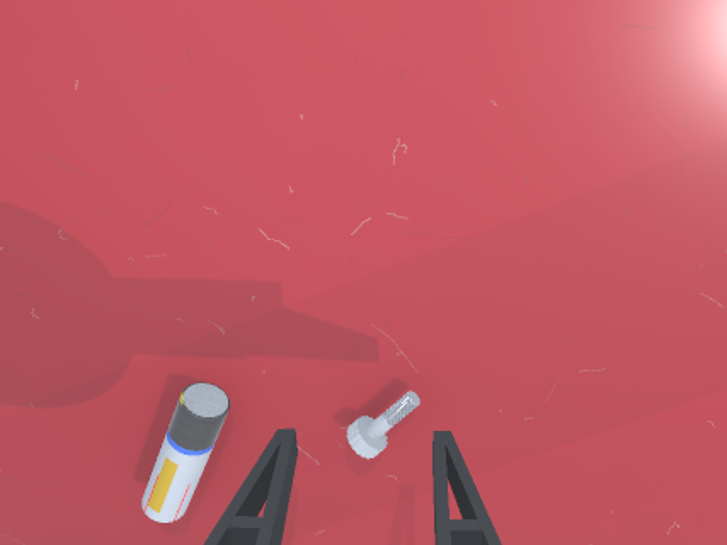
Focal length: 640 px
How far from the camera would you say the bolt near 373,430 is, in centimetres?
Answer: 18.9 centimetres
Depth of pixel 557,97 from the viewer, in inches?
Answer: 5.6 inches
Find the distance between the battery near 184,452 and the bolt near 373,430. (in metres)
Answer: 0.055 metres
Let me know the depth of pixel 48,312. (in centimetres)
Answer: 18.6 centimetres
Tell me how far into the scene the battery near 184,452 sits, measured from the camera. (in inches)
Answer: 7.5 inches
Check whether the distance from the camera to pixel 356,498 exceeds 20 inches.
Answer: no
